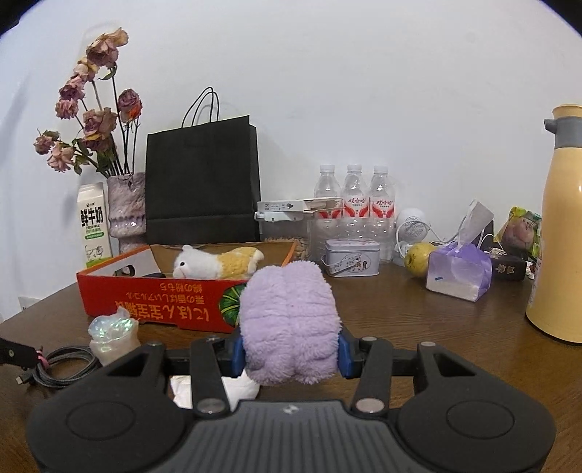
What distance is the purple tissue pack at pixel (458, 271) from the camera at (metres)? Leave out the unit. 0.378
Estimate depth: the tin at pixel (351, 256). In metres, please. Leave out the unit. 0.513
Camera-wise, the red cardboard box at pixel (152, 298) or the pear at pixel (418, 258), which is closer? red cardboard box
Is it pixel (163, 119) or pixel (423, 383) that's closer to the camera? pixel (423, 383)
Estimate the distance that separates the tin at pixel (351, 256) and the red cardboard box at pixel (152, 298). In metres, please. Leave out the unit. 0.358
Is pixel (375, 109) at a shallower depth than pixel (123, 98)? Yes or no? no
